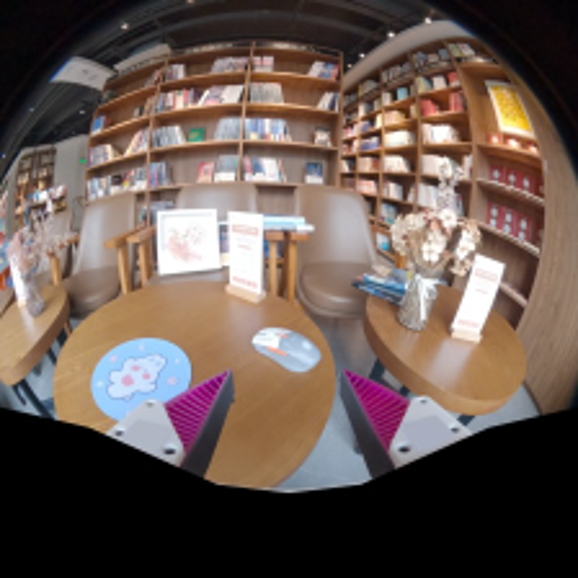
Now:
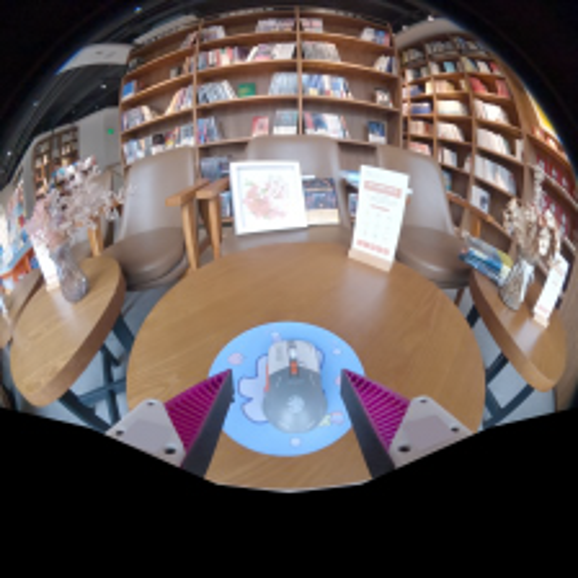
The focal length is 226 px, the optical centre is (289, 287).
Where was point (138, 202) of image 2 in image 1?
[90, 241]
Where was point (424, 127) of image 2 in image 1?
[372, 163]
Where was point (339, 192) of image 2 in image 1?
hidden
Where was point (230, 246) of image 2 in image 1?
[152, 284]
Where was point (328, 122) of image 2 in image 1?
[266, 166]
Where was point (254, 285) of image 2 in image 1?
[143, 313]
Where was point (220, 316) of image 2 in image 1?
[114, 332]
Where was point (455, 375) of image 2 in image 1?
[286, 392]
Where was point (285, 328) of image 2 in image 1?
[150, 343]
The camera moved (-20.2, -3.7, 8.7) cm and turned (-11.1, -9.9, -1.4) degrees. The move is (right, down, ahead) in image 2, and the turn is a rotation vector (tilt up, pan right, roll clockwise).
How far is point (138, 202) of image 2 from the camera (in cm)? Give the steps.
Same point in image 1: (90, 241)
Lens distortion: too large to triangulate
Estimated depth ≈ 91.5 cm
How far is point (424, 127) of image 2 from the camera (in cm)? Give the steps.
Same point in image 1: (372, 163)
Lens distortion: too large to triangulate
Estimated depth ≈ 210.9 cm
